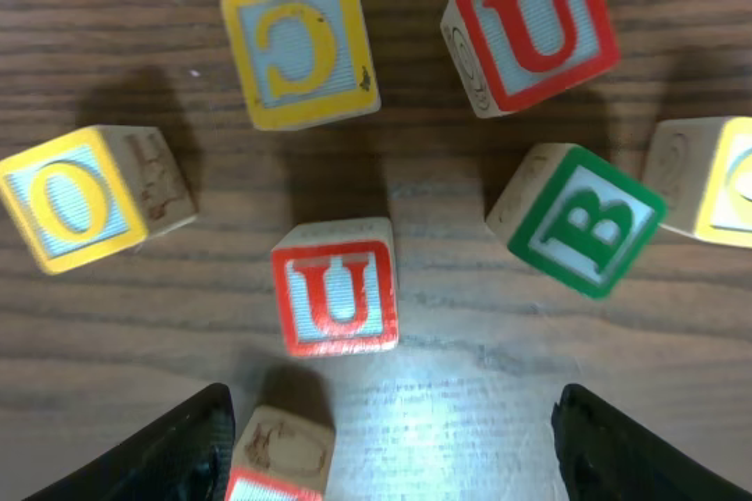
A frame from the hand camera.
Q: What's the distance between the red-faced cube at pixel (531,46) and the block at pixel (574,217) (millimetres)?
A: That's roughly 41 millimetres.
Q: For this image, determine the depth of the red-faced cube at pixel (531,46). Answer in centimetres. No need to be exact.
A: Roughly 10 centimetres from the viewpoint.
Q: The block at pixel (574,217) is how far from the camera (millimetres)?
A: It's about 109 millimetres away.
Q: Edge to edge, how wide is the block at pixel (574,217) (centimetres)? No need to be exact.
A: Probably around 4 centimetres.
